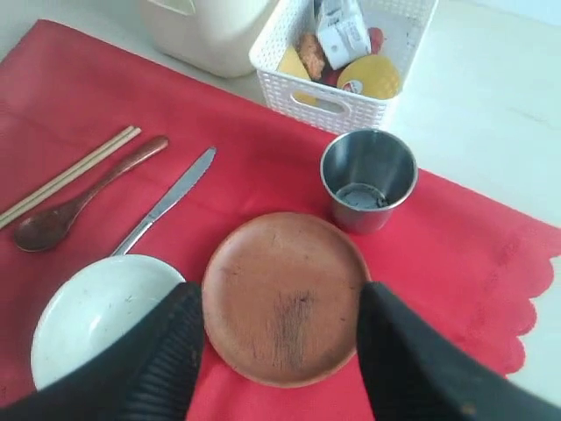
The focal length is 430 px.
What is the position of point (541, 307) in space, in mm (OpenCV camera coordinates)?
(225, 99, 375)

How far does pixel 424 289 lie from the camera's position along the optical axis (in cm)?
38.0

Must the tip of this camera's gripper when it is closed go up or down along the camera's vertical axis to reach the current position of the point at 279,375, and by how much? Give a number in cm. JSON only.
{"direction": "down", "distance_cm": 11.5}

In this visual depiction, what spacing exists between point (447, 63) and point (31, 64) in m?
0.488

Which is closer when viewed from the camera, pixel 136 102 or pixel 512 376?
pixel 512 376

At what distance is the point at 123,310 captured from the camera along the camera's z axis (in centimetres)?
38.7

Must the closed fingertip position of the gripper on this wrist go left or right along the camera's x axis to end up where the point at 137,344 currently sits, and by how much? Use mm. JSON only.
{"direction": "left", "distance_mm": 29}

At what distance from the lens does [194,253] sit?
41.7 cm

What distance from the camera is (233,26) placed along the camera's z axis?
44.0cm

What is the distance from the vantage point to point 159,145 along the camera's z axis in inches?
18.55

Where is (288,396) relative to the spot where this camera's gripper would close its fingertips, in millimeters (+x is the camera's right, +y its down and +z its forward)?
(6, 130, 230)

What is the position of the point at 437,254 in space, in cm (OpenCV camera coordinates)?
(14.4, 5.6, 39.2)

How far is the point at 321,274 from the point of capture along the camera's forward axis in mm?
389

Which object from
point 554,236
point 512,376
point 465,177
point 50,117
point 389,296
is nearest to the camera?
point 389,296

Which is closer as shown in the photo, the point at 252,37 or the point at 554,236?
the point at 554,236

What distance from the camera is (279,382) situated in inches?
13.63

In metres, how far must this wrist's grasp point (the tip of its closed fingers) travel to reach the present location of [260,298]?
0.271

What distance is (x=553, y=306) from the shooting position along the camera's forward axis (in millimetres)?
375

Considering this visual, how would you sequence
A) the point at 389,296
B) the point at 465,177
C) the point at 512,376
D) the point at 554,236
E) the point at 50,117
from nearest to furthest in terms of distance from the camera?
the point at 389,296 < the point at 512,376 < the point at 554,236 < the point at 465,177 < the point at 50,117

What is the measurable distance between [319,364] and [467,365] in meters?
0.296

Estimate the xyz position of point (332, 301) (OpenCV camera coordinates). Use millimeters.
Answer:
(47, 95, 378)

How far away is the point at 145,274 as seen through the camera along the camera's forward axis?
371 millimetres

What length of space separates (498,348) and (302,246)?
0.181 metres

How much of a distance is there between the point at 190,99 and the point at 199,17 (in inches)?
3.70

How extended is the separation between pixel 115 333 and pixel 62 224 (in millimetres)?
127

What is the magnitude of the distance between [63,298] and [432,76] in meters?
0.439

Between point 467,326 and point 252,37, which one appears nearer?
point 467,326
